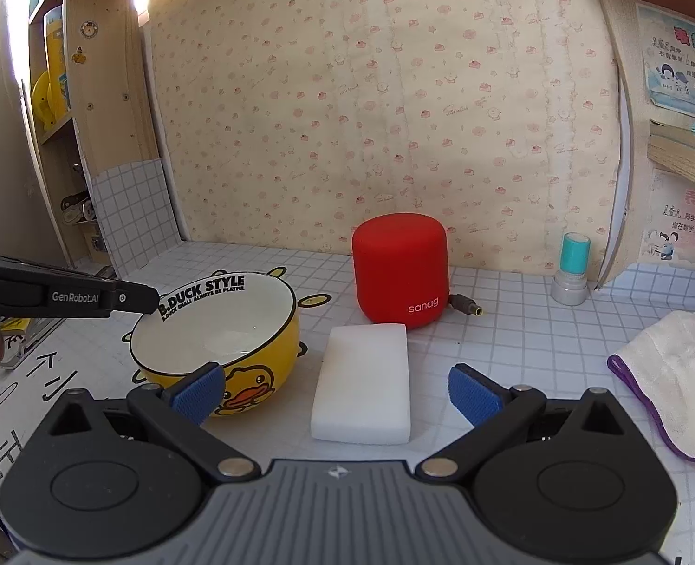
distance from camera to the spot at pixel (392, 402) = 19.4 centimetres.
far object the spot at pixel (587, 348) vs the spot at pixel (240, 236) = The spot at pixel (240, 236).
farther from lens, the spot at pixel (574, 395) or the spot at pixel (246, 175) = The spot at pixel (246, 175).
